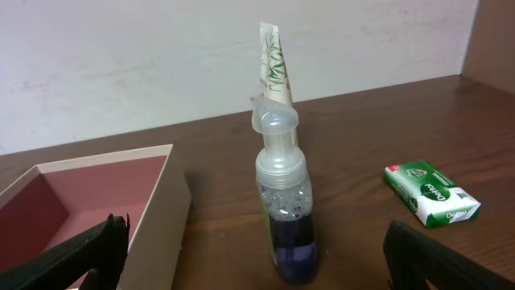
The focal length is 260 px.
Operator: Is the closest approach of the TCP's axis to the pump bottle within 3 cm? (yes/no)
Robot: no
Operator: Fingertips: closer than 60 cm to the white tube? (yes/no)
Robot: yes
Operator: Is the green soap box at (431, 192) positioned less than 10 cm from the arm's fingertips? (yes/no)
Robot: no
Operator: How far in front of the tool tip does the pump bottle sit along the tool axis, ignoring sideways offset?
Robot: 9.2 cm from the fingertips.
